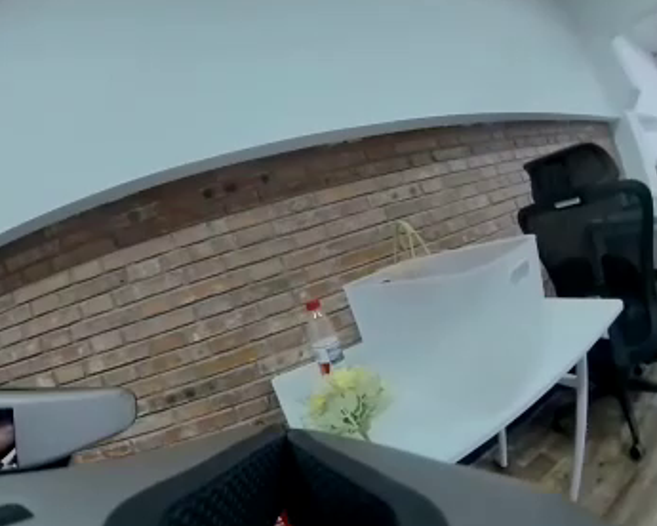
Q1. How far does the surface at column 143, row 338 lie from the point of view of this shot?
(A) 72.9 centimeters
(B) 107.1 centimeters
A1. (A) 72.9 centimeters

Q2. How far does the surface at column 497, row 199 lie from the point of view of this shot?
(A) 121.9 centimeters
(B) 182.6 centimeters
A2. (A) 121.9 centimeters

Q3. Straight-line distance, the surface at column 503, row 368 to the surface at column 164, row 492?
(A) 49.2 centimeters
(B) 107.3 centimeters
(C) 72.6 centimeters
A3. (A) 49.2 centimeters

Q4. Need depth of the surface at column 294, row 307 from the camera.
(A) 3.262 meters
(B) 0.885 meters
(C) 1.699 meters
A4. (B) 0.885 meters

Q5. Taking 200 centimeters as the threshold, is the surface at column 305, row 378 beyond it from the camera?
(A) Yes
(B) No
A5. (B) No

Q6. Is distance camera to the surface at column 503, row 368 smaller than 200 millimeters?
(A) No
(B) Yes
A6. (A) No

